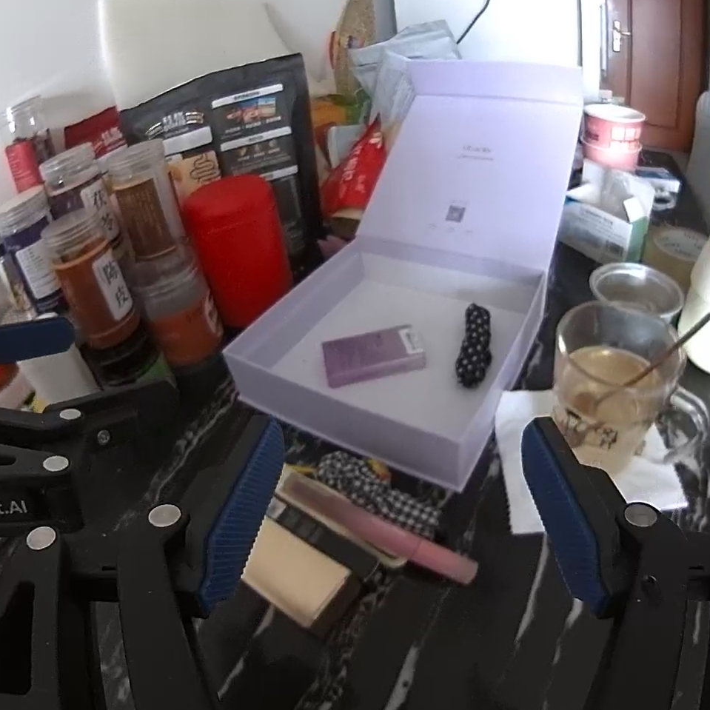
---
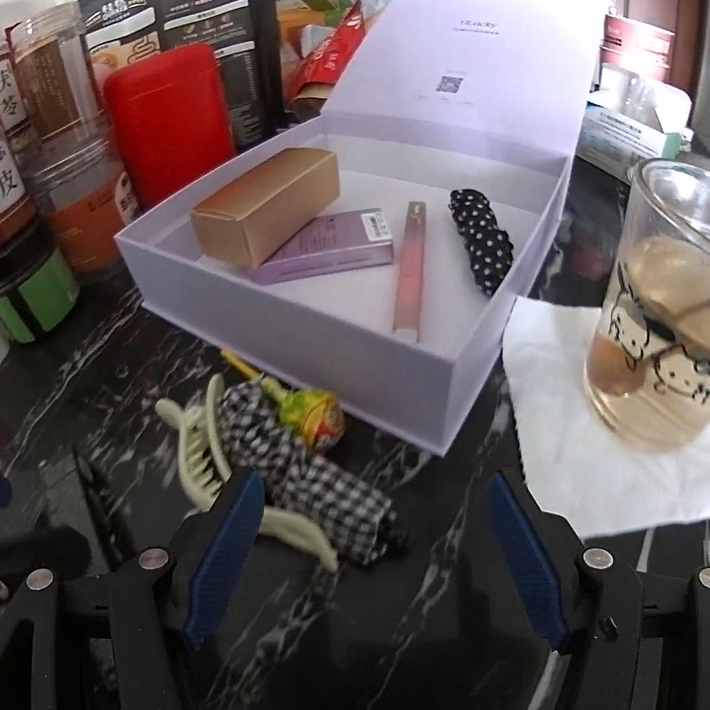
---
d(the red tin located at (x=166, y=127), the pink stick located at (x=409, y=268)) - 224 millimetres
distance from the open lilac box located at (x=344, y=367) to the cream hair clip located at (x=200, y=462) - 72 millimetres
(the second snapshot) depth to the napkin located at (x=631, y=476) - 156 millimetres
